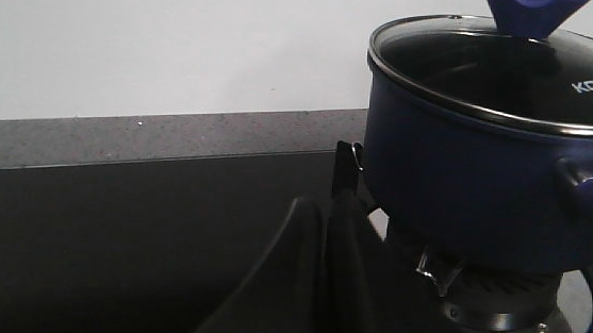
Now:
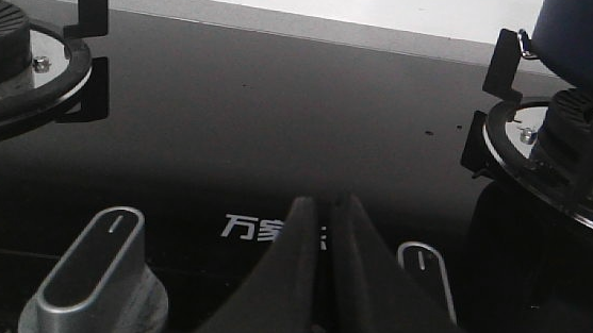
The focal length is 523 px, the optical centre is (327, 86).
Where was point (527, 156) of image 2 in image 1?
hidden
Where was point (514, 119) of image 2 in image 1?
hidden
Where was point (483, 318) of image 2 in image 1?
out of view
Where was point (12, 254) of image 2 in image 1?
out of view
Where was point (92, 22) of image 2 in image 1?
out of view
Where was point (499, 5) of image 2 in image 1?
[348, 73]
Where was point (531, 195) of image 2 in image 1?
out of view
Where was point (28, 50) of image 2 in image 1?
out of view
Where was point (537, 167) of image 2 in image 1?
hidden
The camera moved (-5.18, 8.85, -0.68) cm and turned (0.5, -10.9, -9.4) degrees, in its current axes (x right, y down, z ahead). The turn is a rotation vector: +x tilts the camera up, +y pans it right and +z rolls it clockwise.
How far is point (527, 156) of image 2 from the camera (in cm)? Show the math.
In image 1: hidden, so can't triangulate
Depth ≈ 31.2 cm
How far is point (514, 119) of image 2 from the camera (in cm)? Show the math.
In image 1: hidden, so can't triangulate
Depth ≈ 35.8 cm
